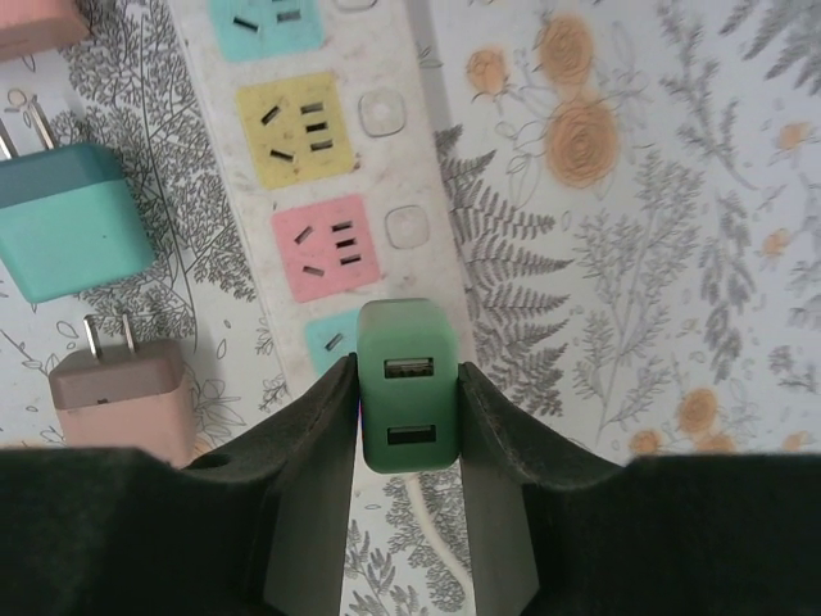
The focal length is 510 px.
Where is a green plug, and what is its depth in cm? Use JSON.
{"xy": [407, 424], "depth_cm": 12.9}
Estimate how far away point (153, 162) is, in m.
0.190
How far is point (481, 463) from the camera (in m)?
0.094
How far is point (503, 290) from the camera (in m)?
0.244
